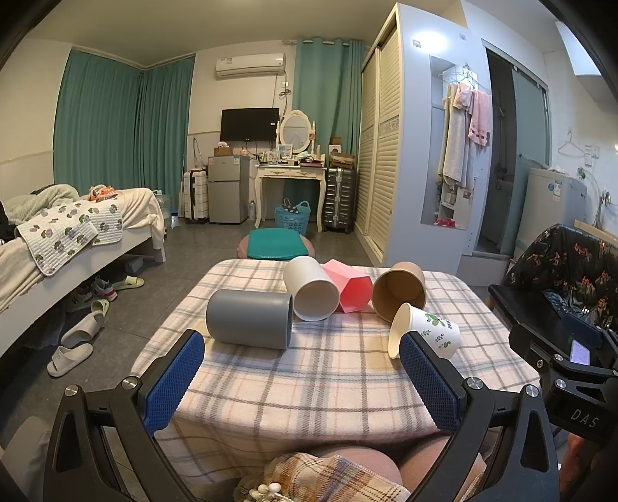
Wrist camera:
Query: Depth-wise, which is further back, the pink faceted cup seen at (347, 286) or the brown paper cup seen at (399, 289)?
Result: brown paper cup
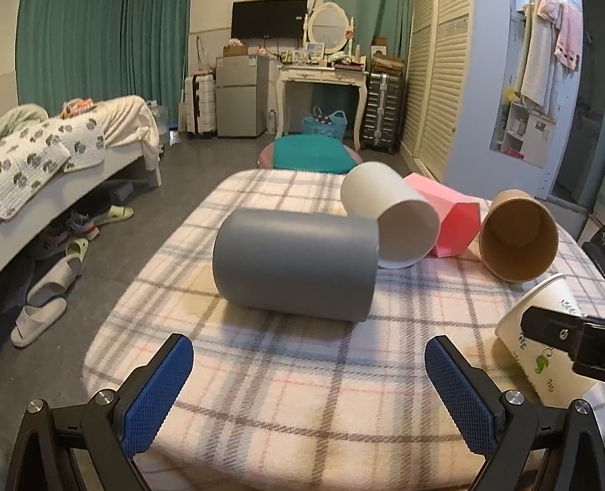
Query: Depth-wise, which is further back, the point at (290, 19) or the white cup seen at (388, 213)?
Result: point at (290, 19)
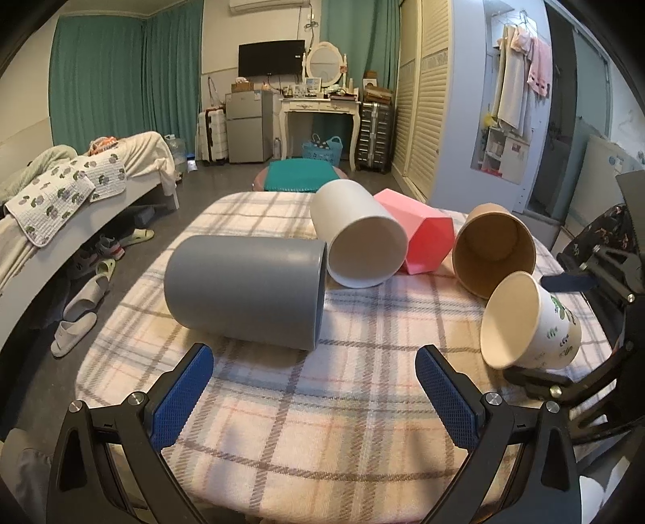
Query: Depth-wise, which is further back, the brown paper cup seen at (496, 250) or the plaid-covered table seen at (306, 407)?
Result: brown paper cup
